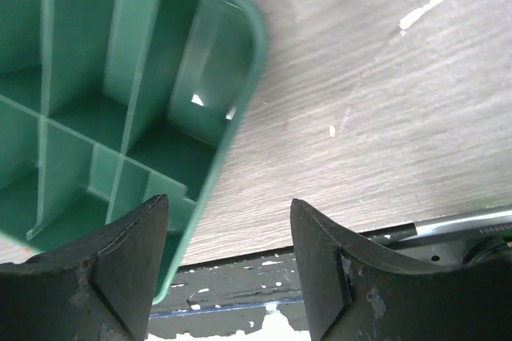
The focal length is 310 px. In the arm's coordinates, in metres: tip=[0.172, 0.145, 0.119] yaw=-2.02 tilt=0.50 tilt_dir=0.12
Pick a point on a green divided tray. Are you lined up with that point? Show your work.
Green divided tray: at (92, 91)
Going straight down, the gripper lands at: (269, 133)
Offset right in the picture ≈ -0.141 m
Offset up in the picture ≈ 0.028 m
Picture right, in the arm's axes = (cos(yaw), sin(yaw)) = (cos(-2.02), sin(-2.02)) = (-0.434, -0.901)
Picture up, in the arm's axes = (-sin(yaw), cos(yaw)) = (0.901, -0.434)
Move = offset right × picture right + offset up × picture up = -0.141 × (-0.434, -0.901) + 0.028 × (0.901, -0.434) = (0.086, 0.115) m
Goal = tip + move = (0.172, 0.145) + (0.086, 0.115) = (0.258, 0.260) m
Length of the move = √(0.086² + 0.115²) = 0.144 m
Lined up (within 0.02 m)? 0.144 ≥ 0.02, so no
